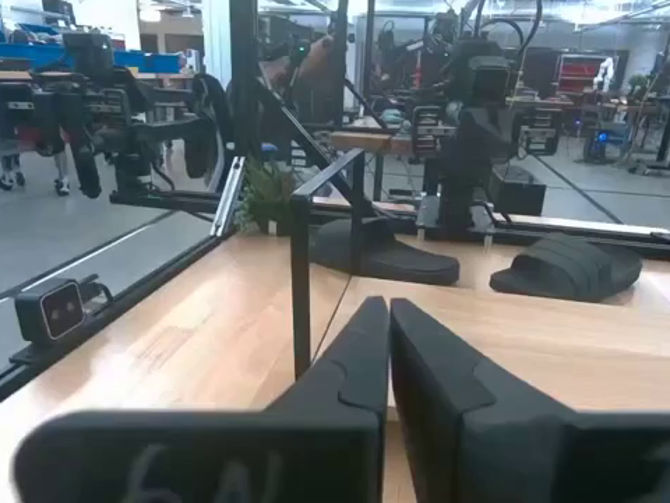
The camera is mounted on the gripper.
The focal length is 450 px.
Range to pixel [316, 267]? about 0.60 m
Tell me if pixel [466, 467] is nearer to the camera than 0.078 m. yes
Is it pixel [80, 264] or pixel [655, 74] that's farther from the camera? pixel [655, 74]
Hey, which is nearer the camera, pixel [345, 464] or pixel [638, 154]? pixel [345, 464]
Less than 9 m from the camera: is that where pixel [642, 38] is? yes
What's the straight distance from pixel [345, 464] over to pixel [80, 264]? about 3.02 m
